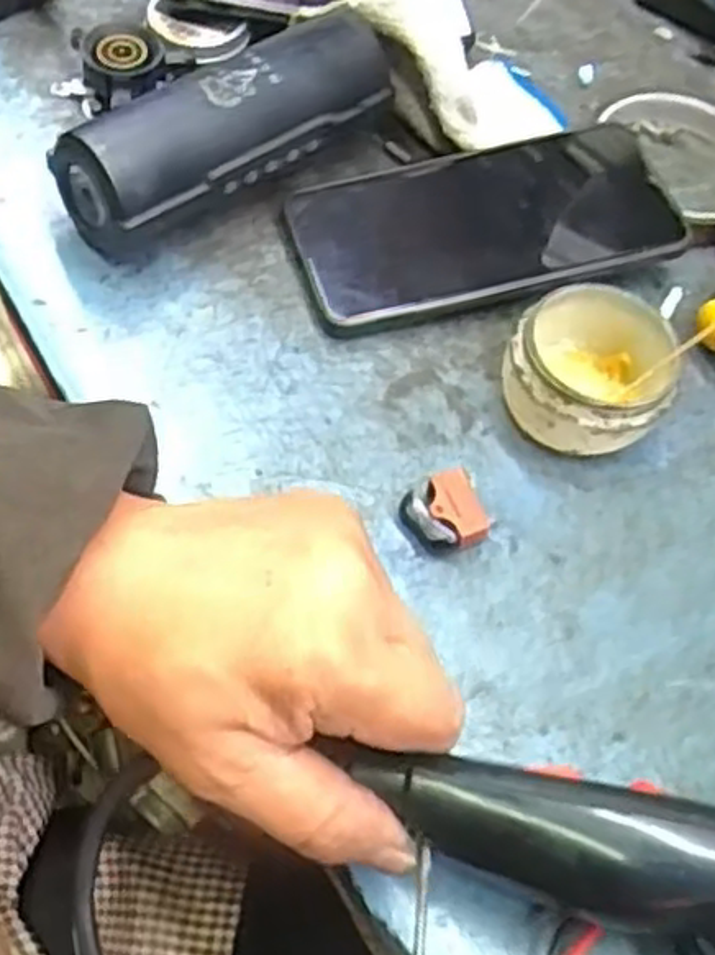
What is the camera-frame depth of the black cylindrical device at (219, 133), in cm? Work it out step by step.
Edges: (66, 211), (385, 52)
True span parallel to the image plane ≈ 15.4 cm
Span in pixels = √((385 - 66)² + (211 - 52)²) = 356 px
Focal length ≈ 1000 px
Depth = focal length · true span / span in pixels = 1000 · 15.4 / 356 = 43.3 cm
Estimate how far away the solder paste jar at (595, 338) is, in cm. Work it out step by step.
Edges: (500, 370), (681, 370)
True span parallel to the image plane ≈ 7.0 cm
Span in pixels = 681 - 500 = 181 px
Depth = focal length · true span / span in pixels = 1000 · 7.0 / 181 = 38.7 cm
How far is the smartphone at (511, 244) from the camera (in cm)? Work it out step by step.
Edges: (300, 269), (660, 185)
True span parallel to the image plane ≈ 15.9 cm
Span in pixels = √((660 - 300)² + (269 - 185)²) = 370 px
Depth = focal length · true span / span in pixels = 1000 · 15.9 / 370 = 43.0 cm
